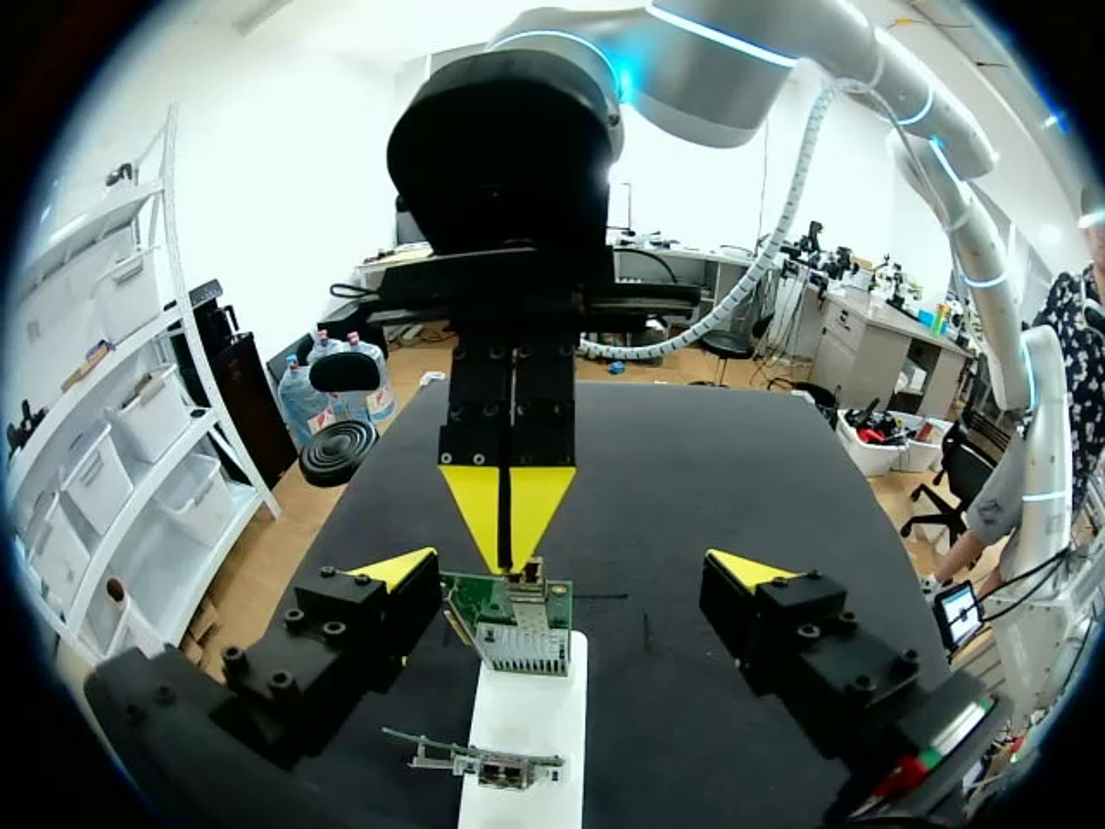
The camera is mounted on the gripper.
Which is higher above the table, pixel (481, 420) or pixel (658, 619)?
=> Pixel (481, 420).
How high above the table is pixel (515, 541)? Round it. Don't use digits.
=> Seven inches.
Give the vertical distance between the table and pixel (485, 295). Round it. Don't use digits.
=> Ten inches.
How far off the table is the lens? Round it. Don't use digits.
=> Eleven inches.
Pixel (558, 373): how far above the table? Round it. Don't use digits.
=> Nine inches.
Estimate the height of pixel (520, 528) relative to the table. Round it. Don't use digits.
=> Seven inches.
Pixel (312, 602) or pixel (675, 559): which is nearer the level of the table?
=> Pixel (675, 559).
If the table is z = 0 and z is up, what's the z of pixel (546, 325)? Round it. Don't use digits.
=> Nine inches.
